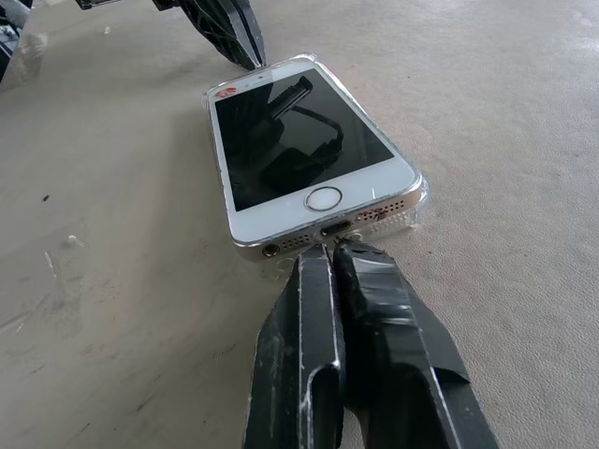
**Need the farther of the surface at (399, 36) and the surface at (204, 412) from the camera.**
the surface at (399, 36)

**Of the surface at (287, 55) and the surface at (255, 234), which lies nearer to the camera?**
the surface at (255, 234)

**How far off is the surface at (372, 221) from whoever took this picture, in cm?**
10.8 centimetres

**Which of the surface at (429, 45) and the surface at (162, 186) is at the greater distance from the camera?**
the surface at (429, 45)

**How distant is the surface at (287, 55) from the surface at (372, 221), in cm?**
14.8 centimetres

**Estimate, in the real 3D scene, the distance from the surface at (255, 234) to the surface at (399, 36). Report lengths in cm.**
15.9 centimetres

